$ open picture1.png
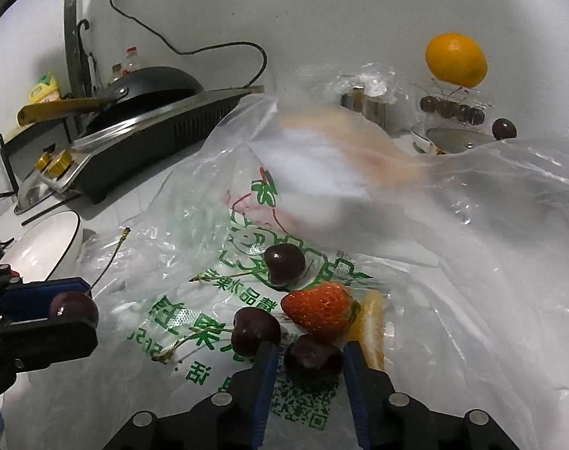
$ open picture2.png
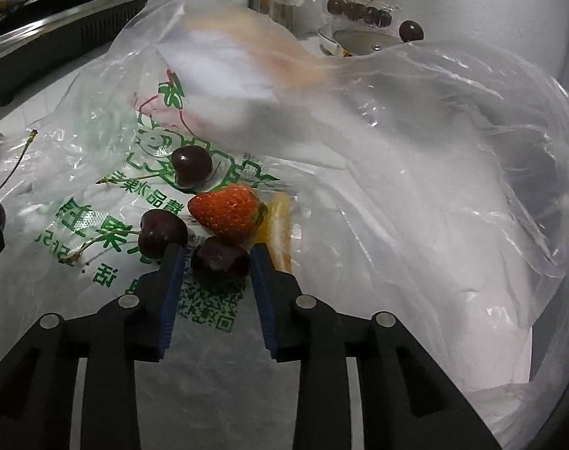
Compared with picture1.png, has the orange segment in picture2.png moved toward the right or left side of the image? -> left
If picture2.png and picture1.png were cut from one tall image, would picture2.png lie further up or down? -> down
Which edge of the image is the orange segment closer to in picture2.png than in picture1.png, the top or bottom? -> top
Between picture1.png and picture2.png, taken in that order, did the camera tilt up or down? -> down
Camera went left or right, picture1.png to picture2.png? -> right
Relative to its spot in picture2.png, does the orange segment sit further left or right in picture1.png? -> right
